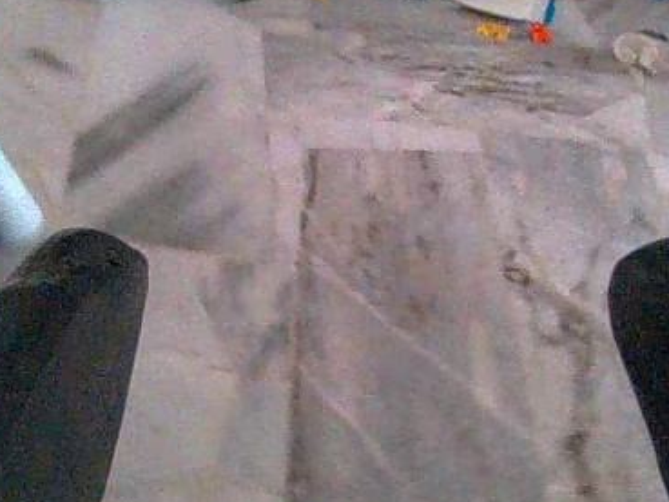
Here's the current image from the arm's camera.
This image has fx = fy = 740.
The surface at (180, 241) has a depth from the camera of 1.055 meters.
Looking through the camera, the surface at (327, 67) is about 1.371 meters away.
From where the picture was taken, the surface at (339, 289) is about 1.037 meters away.
